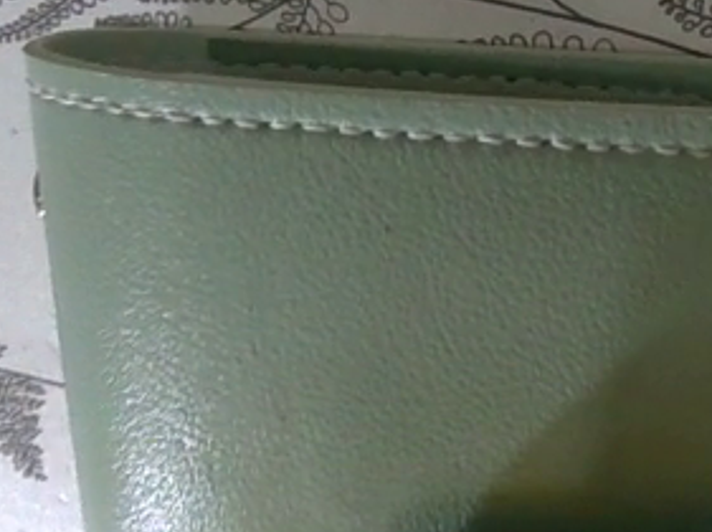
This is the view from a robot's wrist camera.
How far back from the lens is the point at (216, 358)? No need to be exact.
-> 4 inches
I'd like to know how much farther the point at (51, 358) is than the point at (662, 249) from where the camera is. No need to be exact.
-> 2 inches
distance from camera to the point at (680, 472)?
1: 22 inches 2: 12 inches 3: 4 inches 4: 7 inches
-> 3: 4 inches
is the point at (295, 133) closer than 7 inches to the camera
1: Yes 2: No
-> 1: Yes
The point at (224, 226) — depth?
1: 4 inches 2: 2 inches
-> 1: 4 inches
